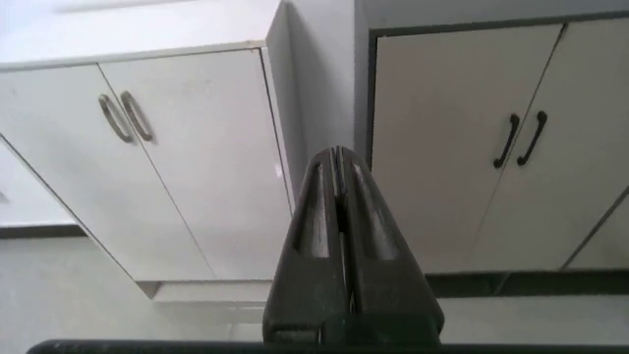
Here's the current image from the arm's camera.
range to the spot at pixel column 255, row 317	980 millimetres
